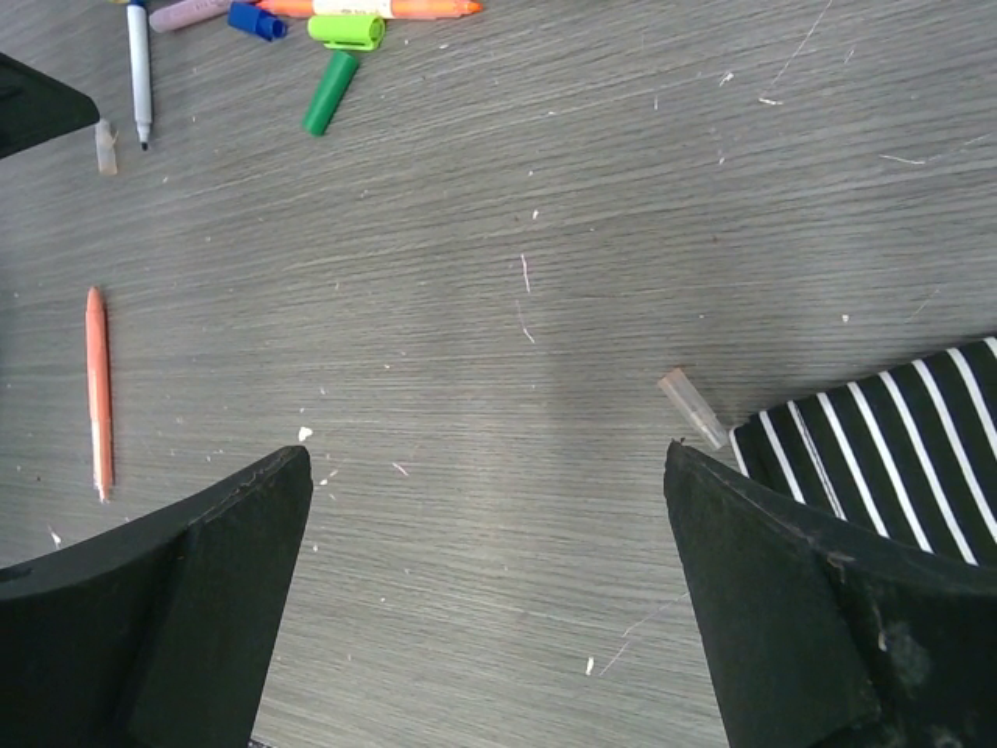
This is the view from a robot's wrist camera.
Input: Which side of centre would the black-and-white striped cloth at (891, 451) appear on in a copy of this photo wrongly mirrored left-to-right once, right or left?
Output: left
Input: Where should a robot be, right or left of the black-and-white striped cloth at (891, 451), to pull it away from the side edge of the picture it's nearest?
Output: left
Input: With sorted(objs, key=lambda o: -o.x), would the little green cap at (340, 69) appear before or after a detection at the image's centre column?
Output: after
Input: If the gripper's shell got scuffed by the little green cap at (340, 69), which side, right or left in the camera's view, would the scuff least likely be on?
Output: right
